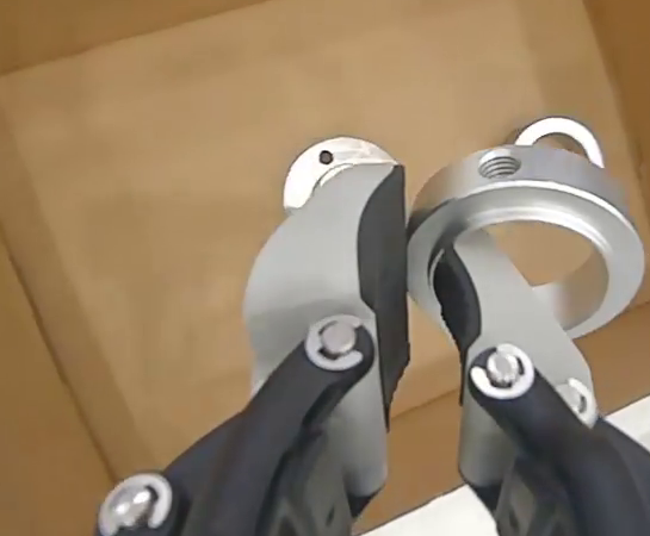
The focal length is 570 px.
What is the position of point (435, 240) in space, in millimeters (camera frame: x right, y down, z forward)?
(22, -6, 113)

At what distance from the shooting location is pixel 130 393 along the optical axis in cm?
26.6

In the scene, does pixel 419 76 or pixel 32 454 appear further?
pixel 419 76

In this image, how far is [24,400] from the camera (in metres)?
0.23

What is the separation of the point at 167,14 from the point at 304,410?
22.0 centimetres

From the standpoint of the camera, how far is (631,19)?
24.0cm

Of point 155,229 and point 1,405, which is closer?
point 1,405

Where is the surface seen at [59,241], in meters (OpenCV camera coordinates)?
(-0.111, -0.012, 0.257)

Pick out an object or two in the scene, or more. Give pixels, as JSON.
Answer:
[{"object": "silver ring", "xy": [558, 182]}]

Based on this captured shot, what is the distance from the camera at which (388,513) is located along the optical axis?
8.55 inches

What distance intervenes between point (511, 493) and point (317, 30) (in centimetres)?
22.7

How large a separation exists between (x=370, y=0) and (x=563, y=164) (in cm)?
18.8

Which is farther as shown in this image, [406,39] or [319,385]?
[406,39]

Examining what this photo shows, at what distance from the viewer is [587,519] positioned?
0.07 m

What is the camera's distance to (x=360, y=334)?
84 millimetres

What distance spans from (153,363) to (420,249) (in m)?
0.18

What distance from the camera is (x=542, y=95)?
266 millimetres

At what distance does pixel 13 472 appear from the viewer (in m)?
0.22
